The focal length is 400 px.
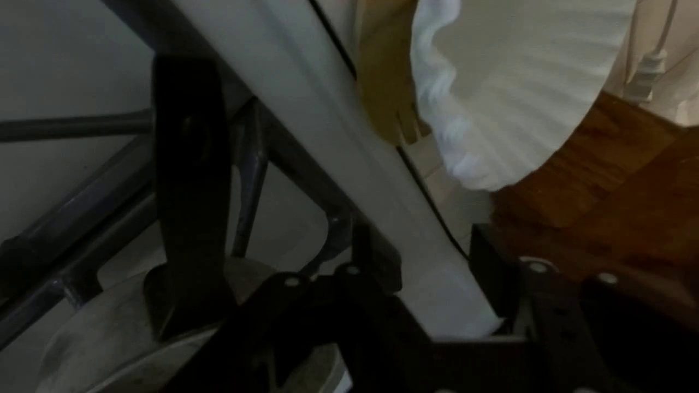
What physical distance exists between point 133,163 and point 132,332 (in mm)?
78

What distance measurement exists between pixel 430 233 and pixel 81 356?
10.83 inches

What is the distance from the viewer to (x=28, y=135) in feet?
0.465

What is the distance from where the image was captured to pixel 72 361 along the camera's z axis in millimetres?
165

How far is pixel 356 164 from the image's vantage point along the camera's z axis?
0.266 meters

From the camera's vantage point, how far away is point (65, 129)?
14.7 cm

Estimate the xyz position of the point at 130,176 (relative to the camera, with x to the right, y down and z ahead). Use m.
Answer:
(-0.105, -0.011, 0.191)

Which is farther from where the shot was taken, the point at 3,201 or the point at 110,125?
the point at 3,201

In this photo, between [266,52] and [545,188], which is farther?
[545,188]

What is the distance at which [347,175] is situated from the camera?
0.269 metres

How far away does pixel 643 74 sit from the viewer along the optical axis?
349mm

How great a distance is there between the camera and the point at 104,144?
193mm

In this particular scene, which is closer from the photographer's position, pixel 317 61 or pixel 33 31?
pixel 33 31

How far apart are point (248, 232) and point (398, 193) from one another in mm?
129

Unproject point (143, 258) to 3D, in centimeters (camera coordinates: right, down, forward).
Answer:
(-11.8, 3.4, 22.6)

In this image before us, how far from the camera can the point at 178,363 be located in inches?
6.46

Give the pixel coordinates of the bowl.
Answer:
[524,82]

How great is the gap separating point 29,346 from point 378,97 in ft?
0.792
